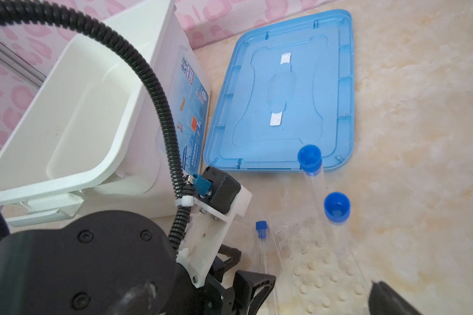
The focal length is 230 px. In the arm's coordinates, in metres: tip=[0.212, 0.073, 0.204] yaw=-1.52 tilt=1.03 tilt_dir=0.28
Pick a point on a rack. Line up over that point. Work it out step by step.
Rack: pixel (325, 279)
Spot straight below the gripper: (317, 302)
Error right in the image ≈ 0.012 m
Error up in the image ≈ 0.022 m
Image right, in the arm's axes = (cos(yaw), sin(yaw)) = (cos(-1.52), sin(-1.52)) = (0.051, -0.999)
Image up, in the arm's axes = (-sin(yaw), cos(yaw)) = (0.999, 0.051)
Move = error right · image right + error up · image up = 0.012 · (0.051, -0.999) + 0.022 · (0.999, 0.051) = (0.023, -0.011) m
New position = tip + move = (0.212, 0.073) + (0.023, -0.011) = (0.235, 0.062) m
Distance to move = √(0.023² + (-0.011)²) = 0.025 m
Lined up to begin with (within 0.02 m)? 0.025 ≥ 0.02, so no
